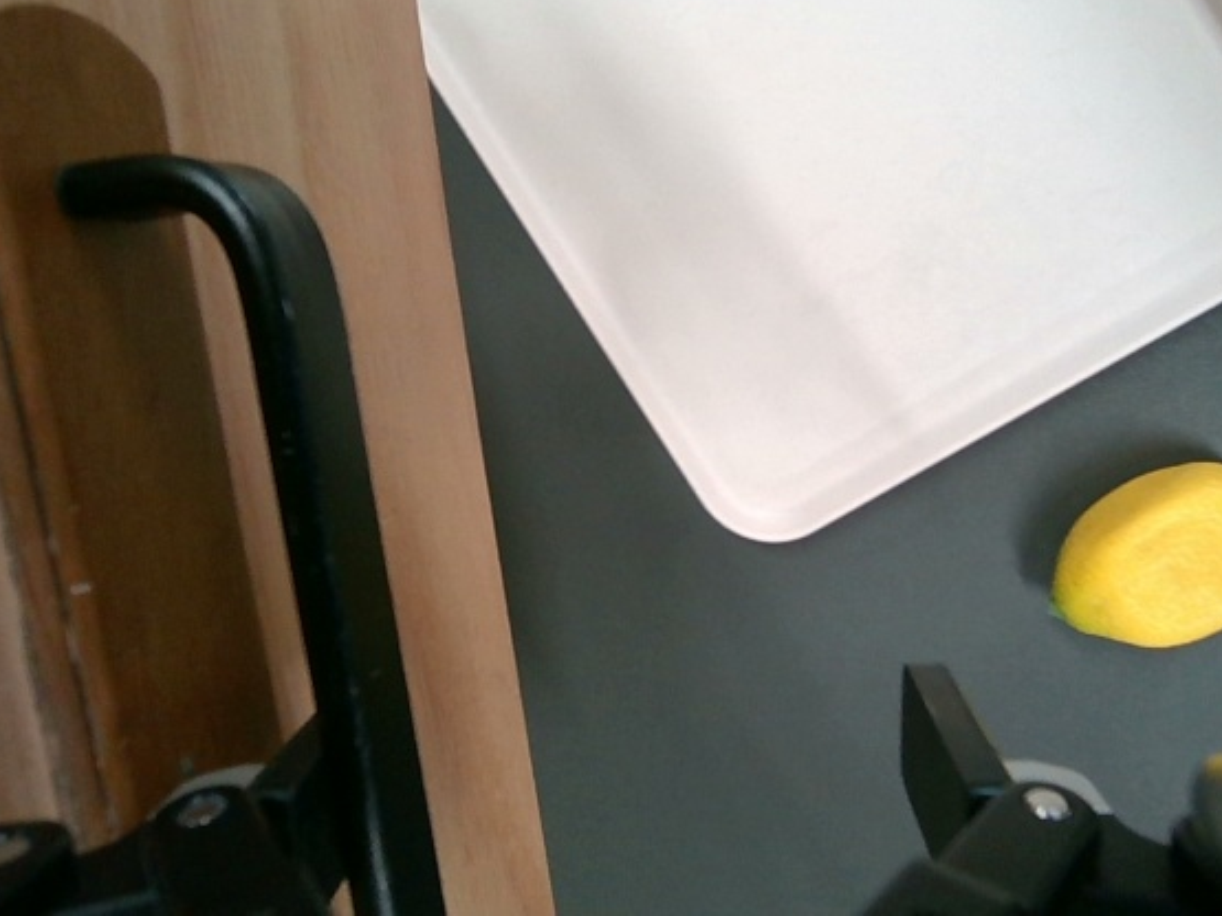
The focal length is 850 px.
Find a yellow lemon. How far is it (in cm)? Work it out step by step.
Position in the image: (1168, 558)
Opposite edges: (1140, 478), (1194, 639)
Size in pixels = sqrt((1194 - 1140)^2 + (639 - 478)^2) = 170 px
Physical size: about 6.0 cm
Depth = focal length * physical size / size in pixels = 850 * 6.0 / 170 = 30.0 cm
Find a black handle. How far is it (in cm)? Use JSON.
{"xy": [269, 234], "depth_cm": 10.6}
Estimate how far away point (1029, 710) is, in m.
0.361
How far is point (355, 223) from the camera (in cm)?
18.2
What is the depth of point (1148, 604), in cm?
30.7
